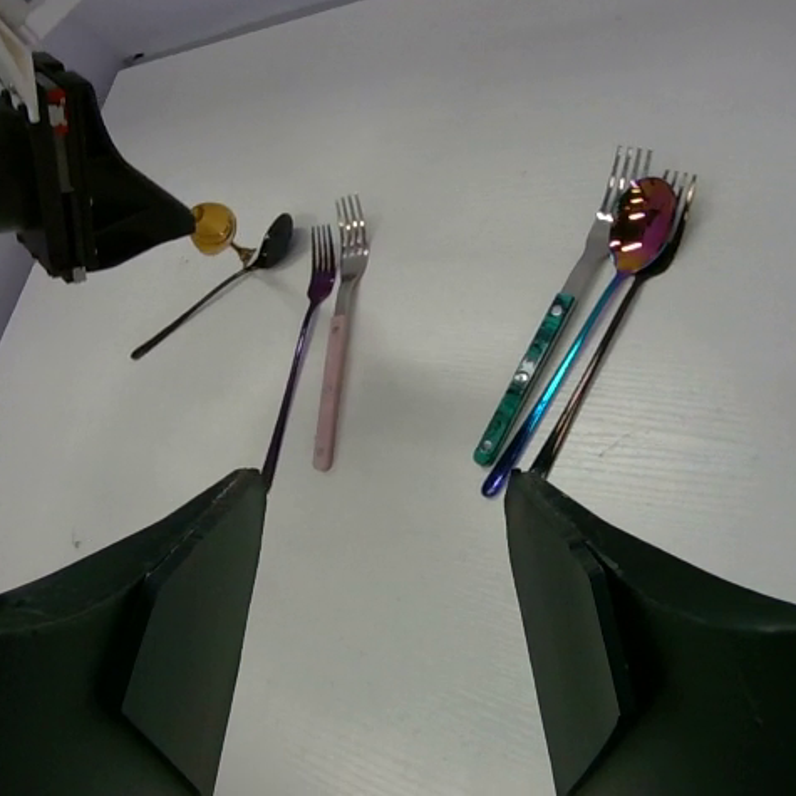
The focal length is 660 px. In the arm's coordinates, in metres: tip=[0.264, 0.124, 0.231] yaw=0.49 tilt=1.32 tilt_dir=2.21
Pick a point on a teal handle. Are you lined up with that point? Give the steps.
Teal handle: pixel (557, 317)
Where the gripper would land if lowered vertically: (618, 598)
Error right in the picture ~ -0.011 m
Error up in the picture ~ 0.160 m
Picture right, in the arm's axes = (cos(yaw), sin(yaw)) = (cos(0.49), sin(0.49)) = (0.882, 0.471)
Picture up, in the arm's axes = (-sin(yaw), cos(yaw)) = (-0.471, 0.882)
Move = error right * picture right + error up * picture up = -0.011 * (0.882, 0.471) + 0.160 * (-0.471, 0.882) = (-0.085, 0.136) m
Goal = tip + move = (0.264, 0.124) + (-0.085, 0.136) = (0.179, 0.260) m
Length of the move = sqrt((-0.085)**2 + 0.136**2) = 0.160 m
Lined up (within 0.02 m)? 0.160 >= 0.02, so no
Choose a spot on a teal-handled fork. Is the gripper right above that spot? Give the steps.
Teal-handled fork: pixel (630, 166)
Where the gripper would land if lowered vertically: (618, 598)
Error right in the picture ~ 0.045 m
Error up in the picture ~ 0.258 m
Picture right, in the arm's axes = (cos(yaw), sin(yaw)) = (cos(0.49), sin(0.49)) = (0.882, 0.471)
Picture up, in the arm's axes = (-sin(yaw), cos(yaw)) = (-0.471, 0.882)
Move = error right * picture right + error up * picture up = 0.045 * (0.882, 0.471) + 0.258 * (-0.471, 0.882) = (-0.082, 0.249) m
Goal = tip + move = (0.264, 0.124) + (-0.082, 0.249) = (0.182, 0.373) m
Length of the move = sqrt((-0.082)**2 + 0.249**2) = 0.262 m
Lined up (within 0.02 m)? 0.262 >= 0.02, so no
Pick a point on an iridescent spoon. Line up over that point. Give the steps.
Iridescent spoon: pixel (642, 227)
Where the gripper would land if lowered vertically: (618, 598)
Error right in the picture ~ 0.046 m
Error up in the picture ~ 0.197 m
Picture right, in the arm's axes = (cos(yaw), sin(yaw)) = (cos(0.49), sin(0.49)) = (0.882, 0.471)
Picture up, in the arm's axes = (-sin(yaw), cos(yaw)) = (-0.471, 0.882)
Move = error right * picture right + error up * picture up = 0.046 * (0.882, 0.471) + 0.197 * (-0.471, 0.882) = (-0.052, 0.195) m
Goal = tip + move = (0.264, 0.124) + (-0.052, 0.195) = (0.212, 0.319) m
Length of the move = sqrt((-0.052)**2 + 0.195**2) = 0.202 m
Lined up before moving (within 0.02 m)? 0.202 >= 0.02, so no
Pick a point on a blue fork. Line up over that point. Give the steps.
Blue fork: pixel (322, 284)
Where the gripper would land if lowered vertically: (618, 598)
Error right in the picture ~ -0.189 m
Error up in the picture ~ 0.246 m
Picture right, in the arm's axes = (cos(yaw), sin(yaw)) = (cos(0.49), sin(0.49)) = (0.882, 0.471)
Picture up, in the arm's axes = (-sin(yaw), cos(yaw)) = (-0.471, 0.882)
Move = error right * picture right + error up * picture up = -0.189 * (0.882, 0.471) + 0.246 * (-0.471, 0.882) = (-0.283, 0.128) m
Goal = tip + move = (0.264, 0.124) + (-0.283, 0.128) = (-0.019, 0.252) m
Length of the move = sqrt((-0.283)**2 + 0.128**2) = 0.311 m
Lined up before moving (within 0.02 m)? 0.311 >= 0.02, so no
